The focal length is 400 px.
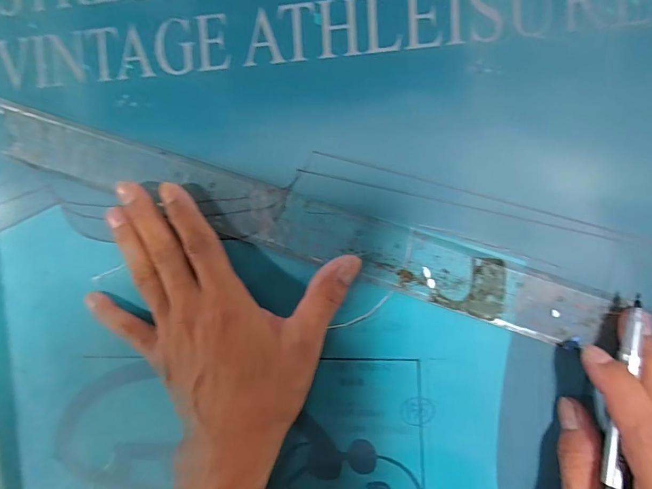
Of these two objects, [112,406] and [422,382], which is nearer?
[422,382]

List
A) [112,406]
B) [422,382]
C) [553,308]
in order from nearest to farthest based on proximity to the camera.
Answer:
1. [553,308]
2. [422,382]
3. [112,406]

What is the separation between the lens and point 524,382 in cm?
22.9

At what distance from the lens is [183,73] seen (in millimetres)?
265

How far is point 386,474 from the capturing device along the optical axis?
0.253 metres

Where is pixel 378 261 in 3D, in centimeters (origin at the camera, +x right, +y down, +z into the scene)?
(3.3, 1.0, 24.3)

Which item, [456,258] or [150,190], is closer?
[456,258]

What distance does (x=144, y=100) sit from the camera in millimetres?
275

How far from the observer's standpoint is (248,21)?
250 mm

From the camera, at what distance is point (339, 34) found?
24.0 cm

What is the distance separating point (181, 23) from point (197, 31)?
0.039ft

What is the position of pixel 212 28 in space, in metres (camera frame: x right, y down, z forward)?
(-0.069, -0.134, 0.257)

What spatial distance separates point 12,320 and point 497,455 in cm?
34.2

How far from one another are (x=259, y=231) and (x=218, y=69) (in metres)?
0.104

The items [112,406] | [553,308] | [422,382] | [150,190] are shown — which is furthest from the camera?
[112,406]

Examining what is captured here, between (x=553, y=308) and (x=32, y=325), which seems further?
(x=32, y=325)

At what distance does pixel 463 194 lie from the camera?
23.0cm

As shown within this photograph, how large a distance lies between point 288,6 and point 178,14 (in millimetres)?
72

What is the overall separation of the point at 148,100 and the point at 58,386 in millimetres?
210

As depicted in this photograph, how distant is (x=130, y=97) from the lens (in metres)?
0.275

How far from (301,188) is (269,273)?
5.8 centimetres

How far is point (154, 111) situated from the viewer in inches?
10.78

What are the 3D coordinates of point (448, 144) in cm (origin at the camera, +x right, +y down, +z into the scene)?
(7.3, -5.9, 23.1)
